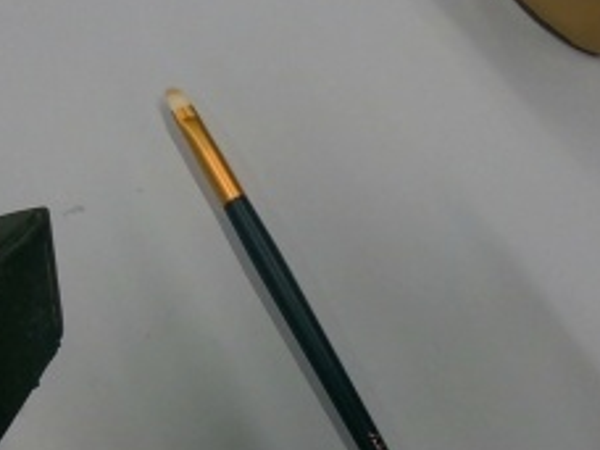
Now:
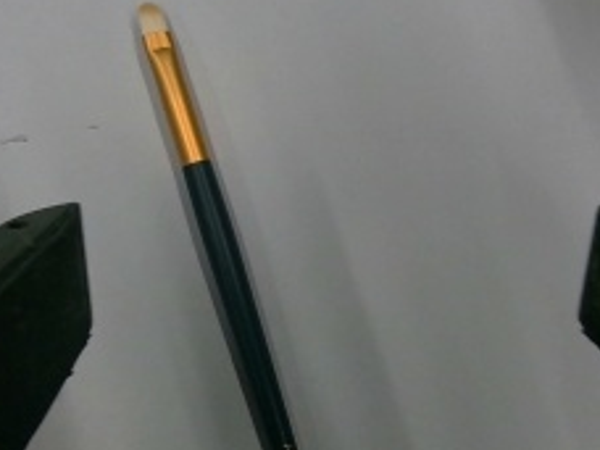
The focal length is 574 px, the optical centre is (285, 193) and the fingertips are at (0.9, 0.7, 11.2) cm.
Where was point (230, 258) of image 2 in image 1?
[283, 274]
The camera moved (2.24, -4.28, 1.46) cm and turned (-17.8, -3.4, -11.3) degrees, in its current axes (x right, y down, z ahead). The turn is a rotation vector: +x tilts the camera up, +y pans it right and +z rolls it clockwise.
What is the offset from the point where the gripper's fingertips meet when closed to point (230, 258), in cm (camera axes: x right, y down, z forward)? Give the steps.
Match in image 1: (283, 274)
Lens distortion: small
Corrected for the turn = (283, 274) rotated by (17.8, 3.4, 11.3) degrees = (319, 97)
Shift in y = 97 − 258 = -161 px
Pixels from centre = 97 − 193 = -96 px
Depth = (focal length × move down − pixels from centre × move ahead) / shift = (574 × (-4.28) − (-96) × 1.46) / (-161) = (-2456.72 − (-140.16)) / (-161) = -2316.56 / (-161) = 14.4 cm
Right of the camera = (x − centre x) × depth / focal length = (230 − 285) × 14.4 / 574 = -1.4 cm
Down from the camera = (y − centre y) × depth / focal length = (258 − 193) × 14.4 / 574 = 1.6 cm
Offset = (right, down, depth) − fingertips = (-1.4, 1.6, 14.4) − (0.9, 0.7, 11.2) = (-2.3, 0.9, 3.2) cm
If I closed now, would that point be between the fingertips? no
